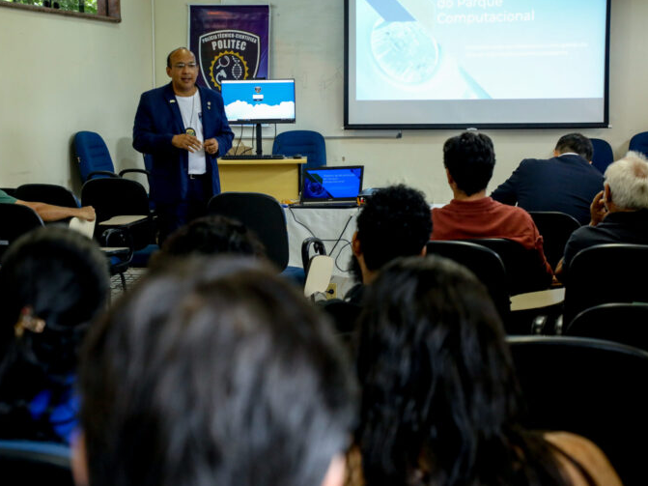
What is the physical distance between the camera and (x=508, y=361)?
0.89 metres

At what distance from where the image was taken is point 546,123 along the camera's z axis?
6.93 metres

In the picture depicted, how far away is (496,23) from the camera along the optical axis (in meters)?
6.82

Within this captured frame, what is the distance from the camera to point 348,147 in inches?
287

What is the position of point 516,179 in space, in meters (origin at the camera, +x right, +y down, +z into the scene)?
(1.03, -0.34, 4.02)

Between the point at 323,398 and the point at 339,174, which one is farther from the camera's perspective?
the point at 339,174

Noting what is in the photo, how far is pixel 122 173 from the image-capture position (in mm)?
6194

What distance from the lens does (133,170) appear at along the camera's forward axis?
20.5 ft

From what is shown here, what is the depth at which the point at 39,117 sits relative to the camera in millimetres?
5766

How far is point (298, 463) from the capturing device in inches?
18.1

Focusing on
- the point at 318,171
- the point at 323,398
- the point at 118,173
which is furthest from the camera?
the point at 118,173

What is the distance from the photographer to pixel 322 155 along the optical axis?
22.9 ft

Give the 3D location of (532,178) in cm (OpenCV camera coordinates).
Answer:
(110, -34, 397)

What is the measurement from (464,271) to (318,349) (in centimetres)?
52

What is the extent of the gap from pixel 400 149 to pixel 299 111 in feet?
3.49

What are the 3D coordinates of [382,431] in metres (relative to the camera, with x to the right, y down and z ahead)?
(0.07, 0.23, 0.90)

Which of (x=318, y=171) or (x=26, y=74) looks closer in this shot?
(x=318, y=171)

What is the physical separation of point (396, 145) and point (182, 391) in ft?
22.6

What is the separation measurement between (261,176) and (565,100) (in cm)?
340

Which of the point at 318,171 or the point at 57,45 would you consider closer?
the point at 318,171

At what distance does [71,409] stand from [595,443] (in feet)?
3.06

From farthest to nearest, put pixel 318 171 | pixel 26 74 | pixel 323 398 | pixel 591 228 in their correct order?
pixel 26 74, pixel 318 171, pixel 591 228, pixel 323 398

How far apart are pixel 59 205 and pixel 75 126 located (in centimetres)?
201
